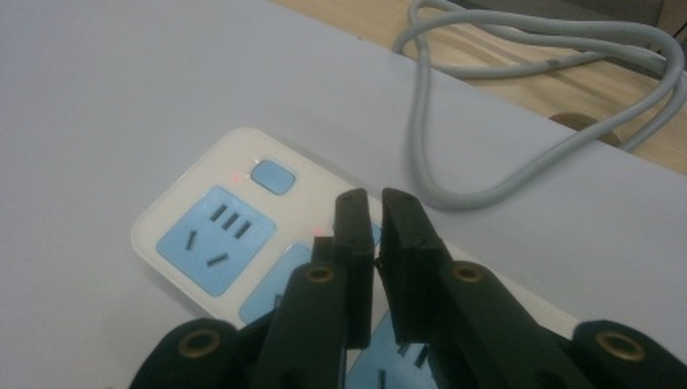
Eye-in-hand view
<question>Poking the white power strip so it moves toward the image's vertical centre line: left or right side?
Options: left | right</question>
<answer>left</answer>
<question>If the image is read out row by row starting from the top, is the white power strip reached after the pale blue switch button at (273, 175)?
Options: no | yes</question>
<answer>yes</answer>
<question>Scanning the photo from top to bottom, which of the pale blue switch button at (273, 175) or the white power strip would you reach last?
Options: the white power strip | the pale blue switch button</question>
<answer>the white power strip</answer>
